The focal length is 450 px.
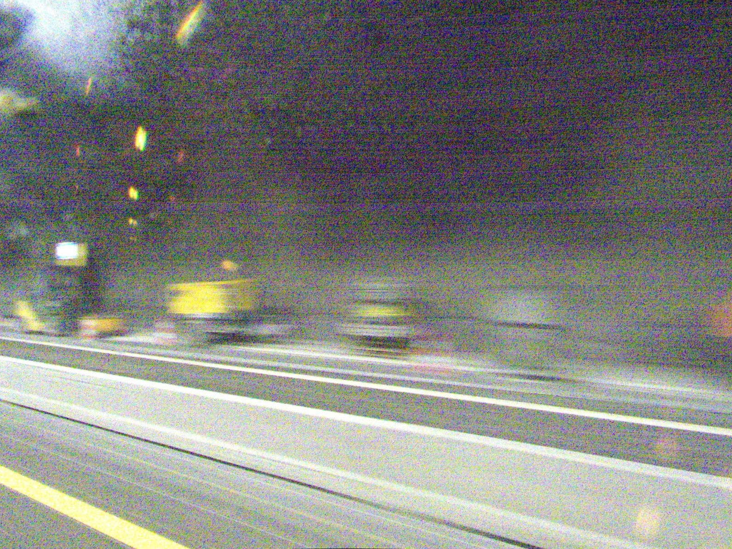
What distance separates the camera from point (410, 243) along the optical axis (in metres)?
11.0

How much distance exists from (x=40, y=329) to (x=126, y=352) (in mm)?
7718

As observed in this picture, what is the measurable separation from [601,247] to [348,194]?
5.75m

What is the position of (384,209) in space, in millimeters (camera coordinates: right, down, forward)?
(452, -1530, 11117)

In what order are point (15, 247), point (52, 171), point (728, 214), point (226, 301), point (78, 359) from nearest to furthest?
point (728, 214), point (78, 359), point (226, 301), point (52, 171), point (15, 247)

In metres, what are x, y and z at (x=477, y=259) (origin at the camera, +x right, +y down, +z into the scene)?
(2.50, -0.31, 10.25)

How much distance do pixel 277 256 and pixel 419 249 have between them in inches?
175

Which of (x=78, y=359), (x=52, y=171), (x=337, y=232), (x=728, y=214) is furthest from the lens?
(x=52, y=171)

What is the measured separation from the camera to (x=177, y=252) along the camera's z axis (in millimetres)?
15233

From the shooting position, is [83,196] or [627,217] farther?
[83,196]

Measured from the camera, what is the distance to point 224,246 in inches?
553

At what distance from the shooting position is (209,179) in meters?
13.2

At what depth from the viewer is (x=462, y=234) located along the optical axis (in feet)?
33.9

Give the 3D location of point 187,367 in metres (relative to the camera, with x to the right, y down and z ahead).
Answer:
(-3.36, 1.68, 8.25)

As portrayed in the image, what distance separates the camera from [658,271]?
28.3ft

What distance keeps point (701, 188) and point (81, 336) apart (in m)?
15.5

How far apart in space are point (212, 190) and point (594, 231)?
10234 mm

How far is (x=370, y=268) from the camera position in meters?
11.6

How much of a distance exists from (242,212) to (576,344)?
9644 millimetres

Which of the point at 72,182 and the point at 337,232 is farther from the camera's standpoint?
the point at 72,182

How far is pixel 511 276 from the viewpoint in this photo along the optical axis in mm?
9883

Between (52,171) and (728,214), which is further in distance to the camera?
(52,171)

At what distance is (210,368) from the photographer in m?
8.18
